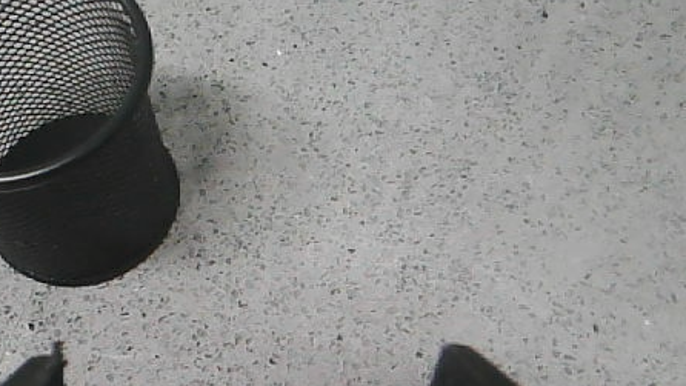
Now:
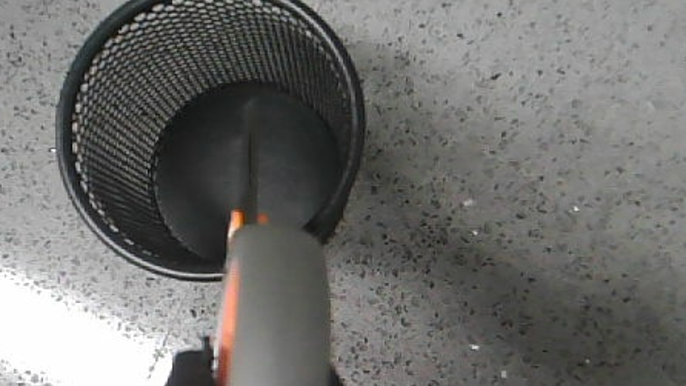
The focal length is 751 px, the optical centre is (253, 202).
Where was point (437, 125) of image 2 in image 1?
[254, 133]
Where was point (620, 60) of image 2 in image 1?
[399, 69]
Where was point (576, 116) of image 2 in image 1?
[370, 114]
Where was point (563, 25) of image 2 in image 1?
[349, 48]
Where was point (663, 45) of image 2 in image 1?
[431, 55]
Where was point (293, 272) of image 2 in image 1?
moved
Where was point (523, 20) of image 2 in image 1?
[316, 48]
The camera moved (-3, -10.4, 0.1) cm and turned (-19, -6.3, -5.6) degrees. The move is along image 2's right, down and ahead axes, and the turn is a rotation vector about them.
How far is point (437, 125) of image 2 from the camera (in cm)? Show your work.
Match in image 1: (254, 133)
Lens distortion: small
With the camera's turn undone = (254, 133) rotated by (19, 6.3, 5.6) degrees = (362, -133)
Shift in y = -133 - 125 = -258 px
Pixels from centre = -133 - 202 = -335 px
Depth = (focal length × move down - pixels from centre × move ahead) / shift = (751 × (-10.4) - (-335) × 0.1) / (-258) = (-7810.4 - (-33.5)) / (-258) = -7776.9 / (-258) = 30.1 cm
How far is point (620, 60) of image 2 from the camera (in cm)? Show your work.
Match in image 1: (399, 69)
Lens distortion: small
With the camera's turn undone = (399, 69) rotated by (19, 6.3, 5.6) degrees = (540, -201)
Shift in y = -201 - 60 = -261 px
Pixels from centre = -201 - 202 = -403 px
Depth = (focal length × move down - pixels from centre × move ahead) / shift = (751 × (-10.4) - (-403) × 0.1) / (-261) = (-7810.4 - (-40.3)) / (-261) = -7770.1 / (-261) = 29.8 cm
